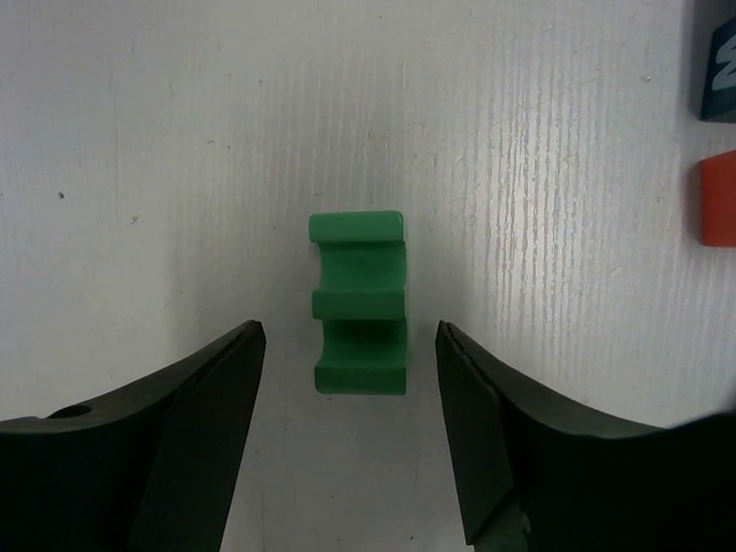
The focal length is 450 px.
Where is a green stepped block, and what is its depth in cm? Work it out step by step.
Position in the image: (359, 299)
Opposite edges: (357, 213), (359, 393)
Apparent size = sqrt((359 - 357)**2 + (393 - 213)**2) = 180 px
Actual size ~ 5.8 cm
Depth = focal length * actual size / apparent size = 450 * 5.8 / 180 = 14.5 cm
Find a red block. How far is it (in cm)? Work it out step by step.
Position in the image: (717, 169)
Opposite edges: (718, 155), (718, 246)
Apparent size = 246 - 155 = 91 px
Actual size ~ 2.9 cm
Depth = focal length * actual size / apparent size = 450 * 2.9 / 91 = 14.3 cm
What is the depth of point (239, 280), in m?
0.18
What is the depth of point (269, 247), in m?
0.17
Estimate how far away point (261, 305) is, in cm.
17.8
